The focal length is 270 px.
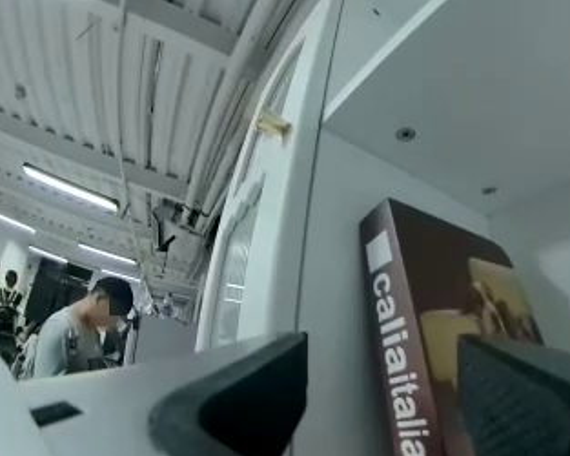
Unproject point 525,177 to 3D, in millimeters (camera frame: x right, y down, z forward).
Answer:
(221, -44, 189)

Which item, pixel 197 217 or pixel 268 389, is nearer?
pixel 268 389

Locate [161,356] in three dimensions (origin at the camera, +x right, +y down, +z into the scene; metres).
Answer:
(-0.968, 0.960, 2.065)

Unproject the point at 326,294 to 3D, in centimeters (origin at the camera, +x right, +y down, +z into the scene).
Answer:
(2.3, 3.8, 15.6)

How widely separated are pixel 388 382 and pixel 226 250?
0.950 ft

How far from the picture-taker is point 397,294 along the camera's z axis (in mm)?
132

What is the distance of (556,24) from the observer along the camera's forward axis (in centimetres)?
7.3

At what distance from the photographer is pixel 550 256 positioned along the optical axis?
0.618 ft

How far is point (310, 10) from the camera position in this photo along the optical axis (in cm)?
84.9

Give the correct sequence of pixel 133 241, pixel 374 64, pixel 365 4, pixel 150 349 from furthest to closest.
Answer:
1. pixel 133 241
2. pixel 150 349
3. pixel 365 4
4. pixel 374 64

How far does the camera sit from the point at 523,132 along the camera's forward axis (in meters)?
0.145

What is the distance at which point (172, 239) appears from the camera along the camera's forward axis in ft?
9.592

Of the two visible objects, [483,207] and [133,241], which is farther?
[133,241]

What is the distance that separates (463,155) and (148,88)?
2.219m

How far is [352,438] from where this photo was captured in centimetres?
13.2

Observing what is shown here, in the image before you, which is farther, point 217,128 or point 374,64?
point 217,128

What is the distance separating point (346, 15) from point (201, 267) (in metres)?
3.589

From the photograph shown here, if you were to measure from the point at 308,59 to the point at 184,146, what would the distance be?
7.883ft

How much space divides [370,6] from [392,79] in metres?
0.294

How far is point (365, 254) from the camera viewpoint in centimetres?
16.7

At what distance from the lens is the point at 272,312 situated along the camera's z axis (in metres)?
0.142

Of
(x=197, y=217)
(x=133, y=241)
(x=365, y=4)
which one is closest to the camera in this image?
(x=365, y=4)

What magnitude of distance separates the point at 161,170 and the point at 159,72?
125.3 cm
